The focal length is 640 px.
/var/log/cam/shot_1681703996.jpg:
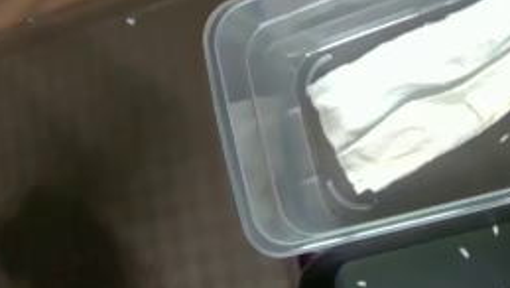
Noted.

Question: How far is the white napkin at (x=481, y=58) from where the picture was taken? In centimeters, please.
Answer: 35.7

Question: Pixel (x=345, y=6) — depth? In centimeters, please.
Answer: 38.1

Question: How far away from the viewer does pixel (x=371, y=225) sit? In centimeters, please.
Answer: 32.3

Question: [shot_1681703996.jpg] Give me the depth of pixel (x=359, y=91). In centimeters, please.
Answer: 38.6

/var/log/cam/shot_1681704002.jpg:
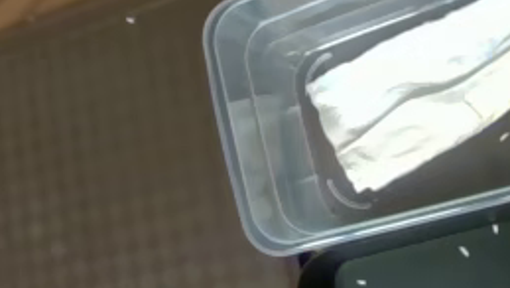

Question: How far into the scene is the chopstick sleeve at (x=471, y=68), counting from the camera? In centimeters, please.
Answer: 35.8

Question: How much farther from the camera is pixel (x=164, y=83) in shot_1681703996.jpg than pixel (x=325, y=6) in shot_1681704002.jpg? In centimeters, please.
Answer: 8.1

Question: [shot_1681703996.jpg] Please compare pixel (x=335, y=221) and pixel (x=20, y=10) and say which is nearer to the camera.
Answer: pixel (x=335, y=221)

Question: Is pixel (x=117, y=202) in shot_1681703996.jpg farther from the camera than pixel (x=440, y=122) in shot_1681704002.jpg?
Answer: Yes

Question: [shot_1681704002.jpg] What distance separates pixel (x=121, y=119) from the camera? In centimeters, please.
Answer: 46.8

